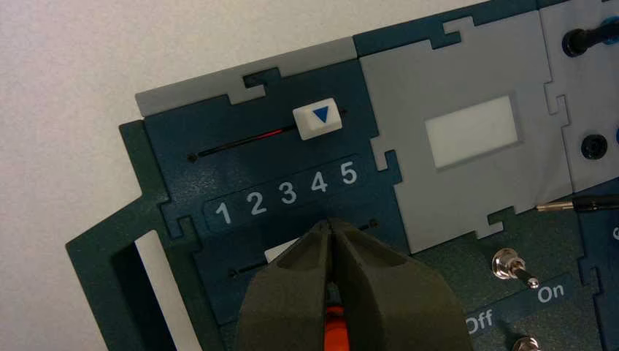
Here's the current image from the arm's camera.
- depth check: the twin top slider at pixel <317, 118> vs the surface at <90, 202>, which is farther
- The surface at <90, 202>, by depth.
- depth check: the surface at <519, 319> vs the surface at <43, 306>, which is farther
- The surface at <43, 306>, by depth.
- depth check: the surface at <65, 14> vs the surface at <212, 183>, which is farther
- The surface at <65, 14>, by depth.
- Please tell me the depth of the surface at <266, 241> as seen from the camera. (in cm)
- I'd estimate 14 centimetres.
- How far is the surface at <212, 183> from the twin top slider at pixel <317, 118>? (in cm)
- It comes to 5 centimetres.
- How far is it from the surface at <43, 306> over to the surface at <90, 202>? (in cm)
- The distance is about 8 centimetres.
